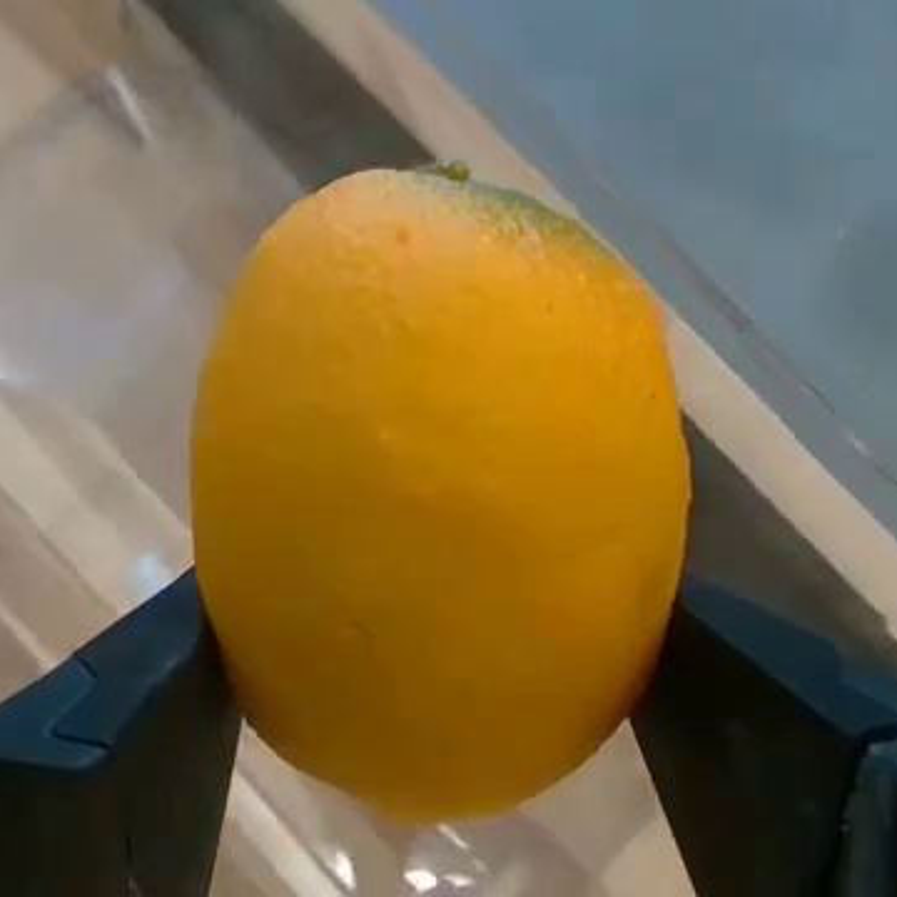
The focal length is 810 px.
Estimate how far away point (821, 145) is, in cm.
21.3
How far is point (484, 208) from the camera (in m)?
0.08
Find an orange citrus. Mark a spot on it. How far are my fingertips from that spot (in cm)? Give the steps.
Where the fingertips would meet: at (449, 589), depth ~ 10.9 cm
Orange citrus: at (432, 487), depth ~ 7.3 cm
Forward = object depth - fingertip depth = 7.3 - 10.9 = -3.6 cm
Right of the fingertips ~ -0.5 cm
Down from the fingertips ~ -1.5 cm
Distance = sqrt(forward**2 + right**2 + down**2) = sqrt((-3.6)**2 + (-0.5)**2 + (-1.5)**2) = 3.9 cm
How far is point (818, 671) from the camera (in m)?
0.07
